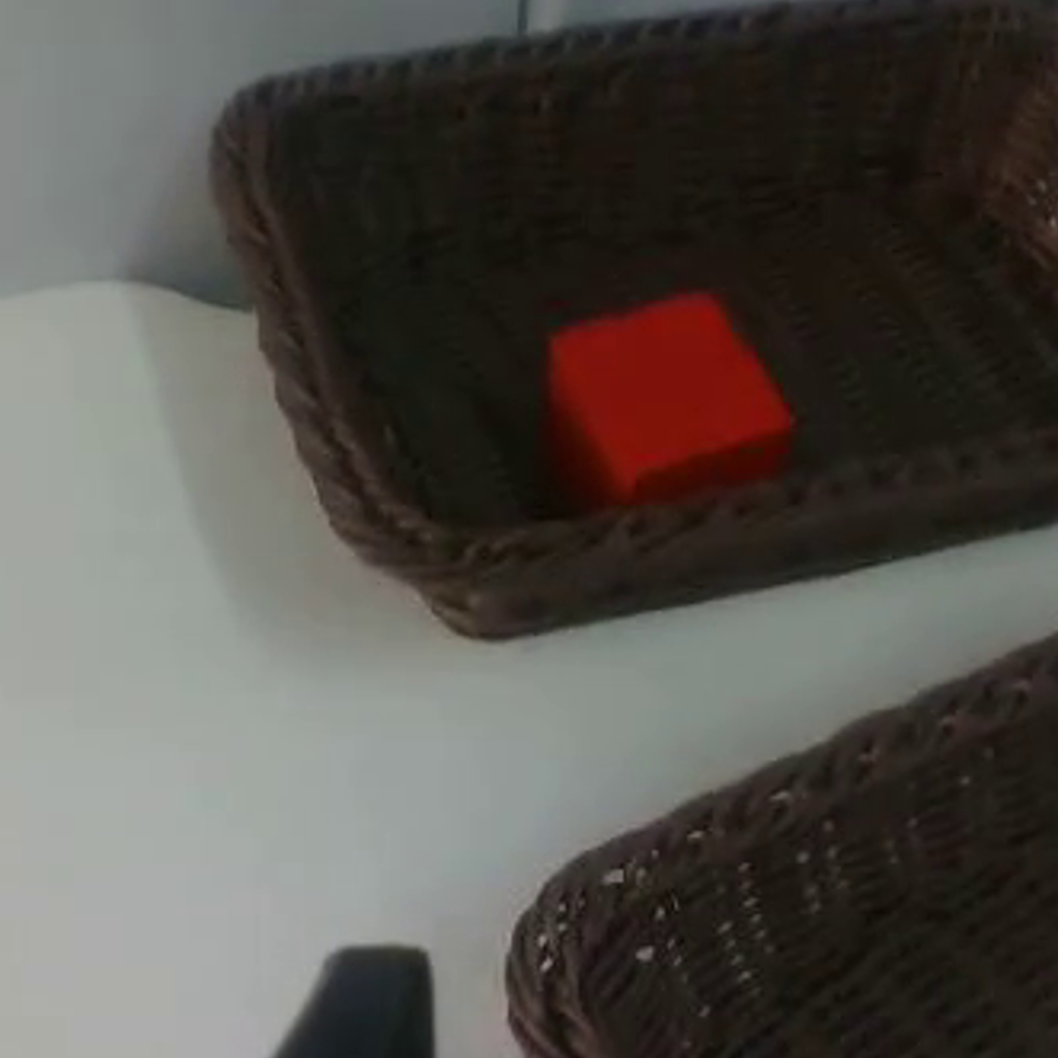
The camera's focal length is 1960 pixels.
In this image, is the small red cube narrower than 30 millimetres? Reply YES or NO.
Answer: NO
Along the viewing direction, how far away is the small red cube (mm)? No need to be exact.
Answer: 513 millimetres
